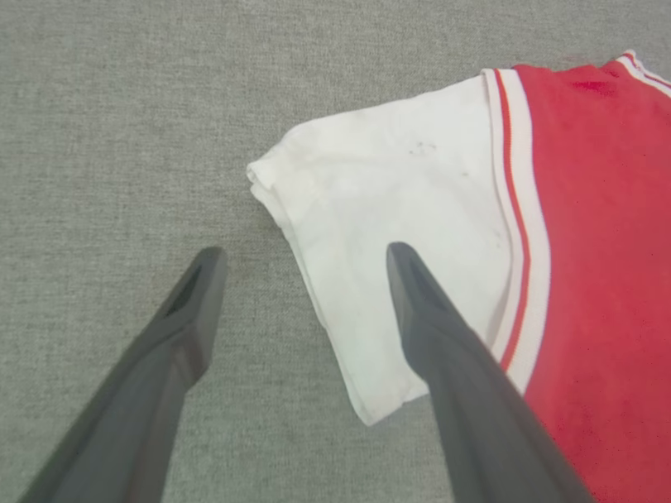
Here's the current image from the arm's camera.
Report the depth value at the point at (212, 442). Tell me briefly. 15 cm from the camera.
Guess how far the point at (652, 74) is from the lens. Tell me briefly. It's about 22 cm away.
Where along the depth axis is the point at (128, 130), counting from the camera? Tell me briefly. Depth: 16 cm.
